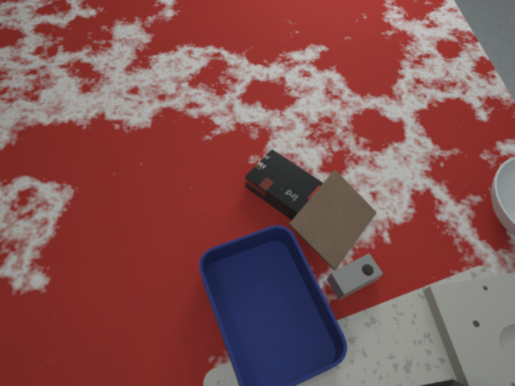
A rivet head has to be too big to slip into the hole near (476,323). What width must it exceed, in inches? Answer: 0.3
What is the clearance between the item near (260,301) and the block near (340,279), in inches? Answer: 1.1
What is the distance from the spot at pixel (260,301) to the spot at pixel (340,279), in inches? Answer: 4.2
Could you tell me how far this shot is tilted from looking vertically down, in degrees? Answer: 30
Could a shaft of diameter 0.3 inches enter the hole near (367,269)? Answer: yep
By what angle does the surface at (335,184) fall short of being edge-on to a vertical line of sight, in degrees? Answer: 67
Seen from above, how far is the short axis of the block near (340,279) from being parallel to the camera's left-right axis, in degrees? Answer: 59
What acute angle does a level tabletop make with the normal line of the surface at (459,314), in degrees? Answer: 90
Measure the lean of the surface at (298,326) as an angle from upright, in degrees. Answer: 90
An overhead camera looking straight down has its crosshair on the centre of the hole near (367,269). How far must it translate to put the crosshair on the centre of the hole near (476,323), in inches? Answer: 5.6
